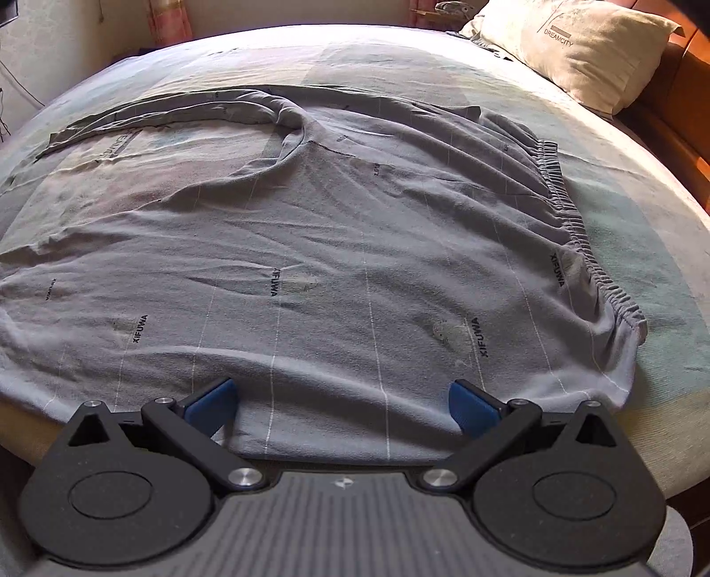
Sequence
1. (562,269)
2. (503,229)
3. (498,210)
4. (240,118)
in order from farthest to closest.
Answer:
(240,118) → (498,210) → (503,229) → (562,269)

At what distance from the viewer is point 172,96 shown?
1.227 ft

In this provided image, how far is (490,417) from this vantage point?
9.4 cm

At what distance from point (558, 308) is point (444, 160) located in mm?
159

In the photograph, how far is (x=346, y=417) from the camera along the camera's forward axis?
0.140 metres

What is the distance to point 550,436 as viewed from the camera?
0.073 m

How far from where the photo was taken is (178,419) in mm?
76

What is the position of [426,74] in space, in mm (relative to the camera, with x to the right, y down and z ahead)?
(139, -390, 447)

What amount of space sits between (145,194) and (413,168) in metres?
0.234

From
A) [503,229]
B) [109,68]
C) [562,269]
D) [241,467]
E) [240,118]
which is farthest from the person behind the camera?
[109,68]

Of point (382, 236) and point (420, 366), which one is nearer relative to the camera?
point (420, 366)

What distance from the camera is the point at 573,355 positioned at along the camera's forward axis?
0.505ft

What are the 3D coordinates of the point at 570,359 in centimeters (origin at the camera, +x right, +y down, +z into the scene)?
(12.7, 3.1, 15.3)

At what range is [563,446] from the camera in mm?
58

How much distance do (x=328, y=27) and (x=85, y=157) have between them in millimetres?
1095

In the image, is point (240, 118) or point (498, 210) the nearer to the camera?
point (498, 210)

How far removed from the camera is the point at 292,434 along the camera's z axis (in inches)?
5.36

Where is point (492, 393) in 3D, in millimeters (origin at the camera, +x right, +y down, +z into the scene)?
(72, 43, 145)

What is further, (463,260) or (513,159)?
(513,159)

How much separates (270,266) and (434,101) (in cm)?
34.9

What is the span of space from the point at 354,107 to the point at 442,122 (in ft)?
0.352

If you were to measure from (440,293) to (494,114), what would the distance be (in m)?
0.271

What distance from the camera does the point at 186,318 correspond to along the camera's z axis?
0.170 metres
